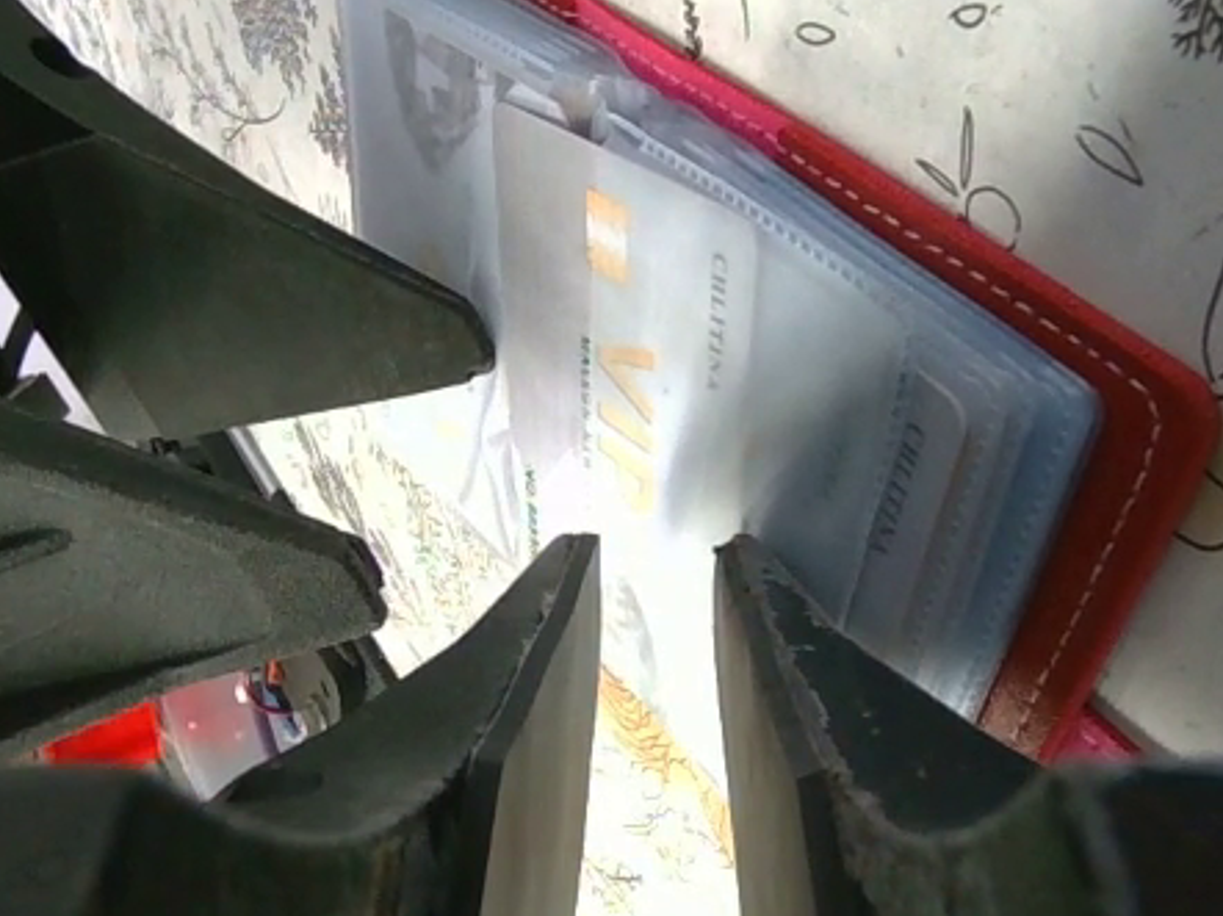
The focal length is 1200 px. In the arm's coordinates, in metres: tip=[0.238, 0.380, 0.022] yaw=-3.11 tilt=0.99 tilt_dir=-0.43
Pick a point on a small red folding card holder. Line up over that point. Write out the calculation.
Small red folding card holder: pixel (1155, 446)
Going straight down, the gripper lands at: (782, 500)
Gap right in the image ≈ 0.052 m
Gap up in the image ≈ 0.032 m
Image right, in the arm's axes = (cos(yaw), sin(yaw)) = (cos(-3.11), sin(-3.11)) = (-1.000, -0.032)
Image up, in the arm's axes = (-sin(yaw), cos(yaw)) = (0.032, -1.000)
Move = gap right × image right + gap up × image up = 0.052 × (-1.000, -0.032) + 0.032 × (0.032, -1.000) = (-0.051, -0.034) m
New position = tip + move = (0.238, 0.380) + (-0.051, -0.034) = (0.187, 0.346) m
Distance to move = √((-0.051)² + (-0.034)²) = 0.061 m
Already lined up (within 0.02 m)? 0.061 ≥ 0.02, so no
